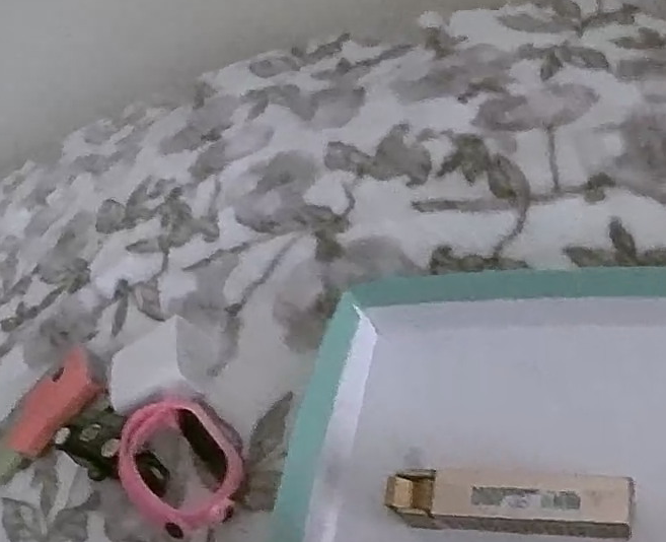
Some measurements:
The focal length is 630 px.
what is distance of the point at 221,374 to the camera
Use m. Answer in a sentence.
The range from the camera to the point at 221,374 is 0.300m.
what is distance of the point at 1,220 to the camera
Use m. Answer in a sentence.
The range from the camera to the point at 1,220 is 0.608m.
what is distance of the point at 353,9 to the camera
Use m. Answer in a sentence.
The range from the camera to the point at 353,9 is 0.521m.
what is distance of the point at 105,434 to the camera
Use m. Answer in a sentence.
The range from the camera to the point at 105,434 is 0.271m.
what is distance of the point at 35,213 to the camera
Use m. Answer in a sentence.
The range from the camera to the point at 35,213 is 0.561m.
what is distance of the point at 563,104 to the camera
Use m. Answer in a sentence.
The range from the camera to the point at 563,104 is 0.324m.
